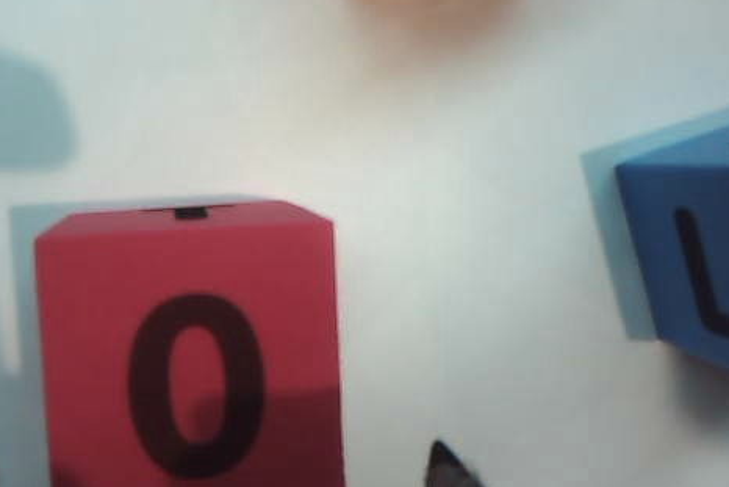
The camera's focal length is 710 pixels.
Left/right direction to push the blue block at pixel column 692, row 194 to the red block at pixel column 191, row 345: left.
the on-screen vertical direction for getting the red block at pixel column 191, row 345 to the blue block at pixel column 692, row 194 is up
